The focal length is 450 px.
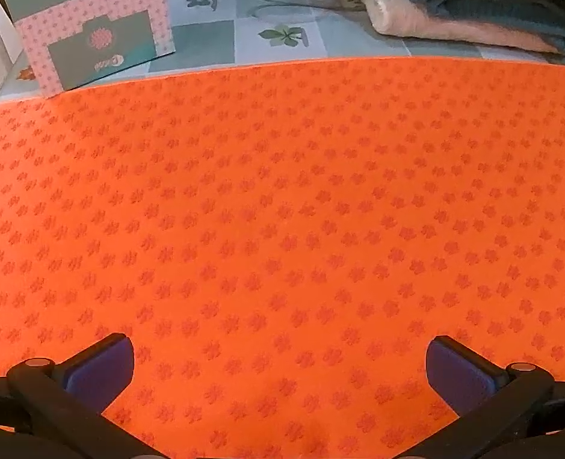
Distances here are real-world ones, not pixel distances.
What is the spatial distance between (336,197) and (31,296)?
251 mm

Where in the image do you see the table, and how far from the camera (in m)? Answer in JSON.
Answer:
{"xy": [228, 9], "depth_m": 0.537}

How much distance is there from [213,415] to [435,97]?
36.3cm

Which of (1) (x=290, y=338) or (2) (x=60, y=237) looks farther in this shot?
(2) (x=60, y=237)

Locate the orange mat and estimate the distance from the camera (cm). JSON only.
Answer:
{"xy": [277, 184], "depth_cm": 36.5}

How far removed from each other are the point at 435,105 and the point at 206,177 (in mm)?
237

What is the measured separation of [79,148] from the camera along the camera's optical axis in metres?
0.39

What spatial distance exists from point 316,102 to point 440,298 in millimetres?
223

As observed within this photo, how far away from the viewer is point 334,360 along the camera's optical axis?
280 mm

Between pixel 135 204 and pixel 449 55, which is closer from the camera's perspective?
pixel 135 204

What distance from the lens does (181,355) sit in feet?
0.92

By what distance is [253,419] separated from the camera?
25.8 cm

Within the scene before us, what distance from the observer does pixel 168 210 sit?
1.144 ft

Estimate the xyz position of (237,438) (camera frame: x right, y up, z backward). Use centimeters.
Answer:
(-2.7, -12.6, -25.1)

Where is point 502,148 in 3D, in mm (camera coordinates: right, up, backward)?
(209, 77, -389)

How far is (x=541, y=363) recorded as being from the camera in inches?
10.69

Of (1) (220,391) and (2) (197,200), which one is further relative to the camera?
(2) (197,200)

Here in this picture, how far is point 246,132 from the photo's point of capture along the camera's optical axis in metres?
0.40

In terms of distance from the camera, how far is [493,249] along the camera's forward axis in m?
0.33
